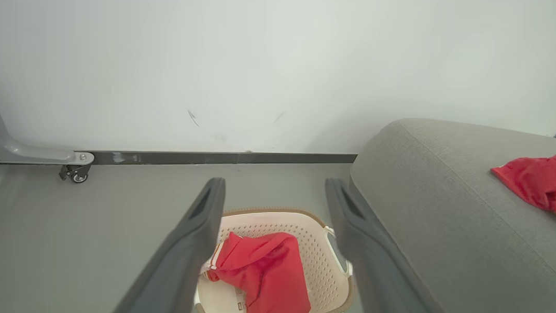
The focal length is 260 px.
Operator: Depth to the basket, please. Round it.
Robot: Approximately 0.56 meters
Operator: Checking: how far is the surface at [302, 206] from my camera right now? Round it.
Robot: Approximately 0.81 meters
Operator: Locate the grey sofa and estimate the distance from the camera (m).
Robot: [441, 229], 0.52 meters
